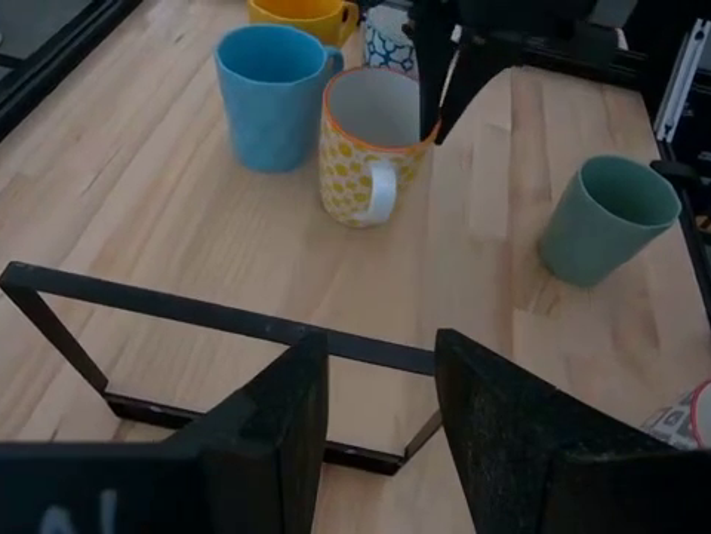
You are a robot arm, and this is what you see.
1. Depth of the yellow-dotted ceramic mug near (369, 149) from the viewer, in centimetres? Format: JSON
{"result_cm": 31.8}
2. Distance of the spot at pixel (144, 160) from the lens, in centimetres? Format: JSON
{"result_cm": 48.1}
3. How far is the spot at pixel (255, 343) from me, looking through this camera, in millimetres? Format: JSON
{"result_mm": 335}
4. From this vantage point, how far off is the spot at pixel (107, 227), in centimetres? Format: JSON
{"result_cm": 42.7}
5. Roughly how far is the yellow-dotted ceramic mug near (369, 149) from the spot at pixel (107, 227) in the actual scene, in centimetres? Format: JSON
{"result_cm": 26.1}
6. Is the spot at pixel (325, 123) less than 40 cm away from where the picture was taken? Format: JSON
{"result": true}
